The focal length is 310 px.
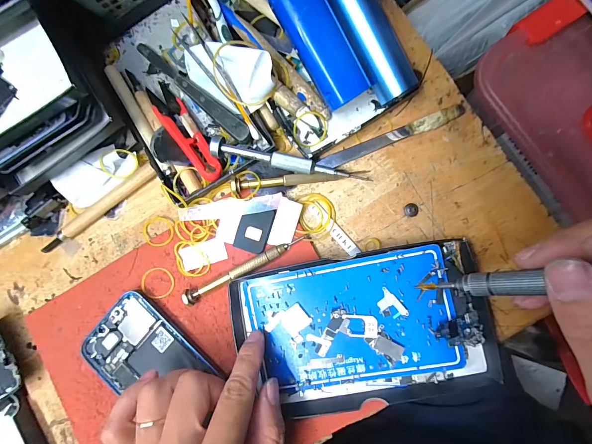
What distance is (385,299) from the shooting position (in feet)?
0.743

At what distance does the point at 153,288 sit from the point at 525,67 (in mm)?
376

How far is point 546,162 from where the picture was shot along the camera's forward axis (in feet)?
0.860

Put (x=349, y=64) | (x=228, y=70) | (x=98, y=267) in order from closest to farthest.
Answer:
(x=349, y=64) → (x=228, y=70) → (x=98, y=267)

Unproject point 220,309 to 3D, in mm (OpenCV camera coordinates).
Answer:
(-62, 72, 255)

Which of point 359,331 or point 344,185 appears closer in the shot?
point 359,331

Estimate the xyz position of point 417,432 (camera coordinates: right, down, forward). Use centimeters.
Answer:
(12.8, 22.2, 32.5)

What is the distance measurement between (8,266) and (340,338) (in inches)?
12.00

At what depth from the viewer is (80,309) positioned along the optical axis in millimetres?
268

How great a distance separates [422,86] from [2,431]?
470 mm

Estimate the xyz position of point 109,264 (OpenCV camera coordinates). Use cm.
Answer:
(-16.3, 3.7, 27.0)

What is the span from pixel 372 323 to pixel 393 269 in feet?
0.142

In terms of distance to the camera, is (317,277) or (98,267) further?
(98,267)

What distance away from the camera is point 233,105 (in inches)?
9.96

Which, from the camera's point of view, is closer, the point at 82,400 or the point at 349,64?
the point at 349,64

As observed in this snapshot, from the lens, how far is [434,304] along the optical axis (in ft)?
0.730

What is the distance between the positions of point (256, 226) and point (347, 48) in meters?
0.148

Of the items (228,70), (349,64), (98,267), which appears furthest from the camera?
(98,267)

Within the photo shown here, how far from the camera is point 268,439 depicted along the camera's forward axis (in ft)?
0.639

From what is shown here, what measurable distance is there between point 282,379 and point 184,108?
0.235m

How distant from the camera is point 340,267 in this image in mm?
231

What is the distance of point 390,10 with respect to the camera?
25.6 centimetres

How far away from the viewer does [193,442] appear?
0.591 ft
